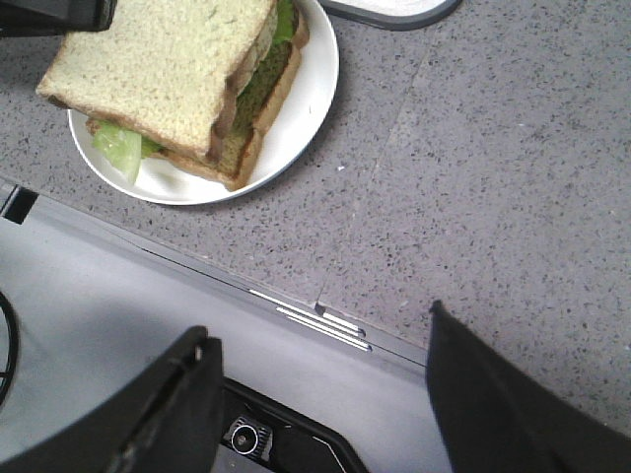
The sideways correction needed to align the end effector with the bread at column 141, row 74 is 0.099 meters left.
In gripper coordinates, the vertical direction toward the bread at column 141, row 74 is up.
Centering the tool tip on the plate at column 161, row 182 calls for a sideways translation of 0.103 meters left.
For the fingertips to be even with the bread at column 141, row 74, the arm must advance 0.184 meters.
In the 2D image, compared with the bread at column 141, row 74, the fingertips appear lower.
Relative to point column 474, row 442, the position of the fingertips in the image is higher.
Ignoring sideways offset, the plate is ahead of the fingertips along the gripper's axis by 0.208 meters.
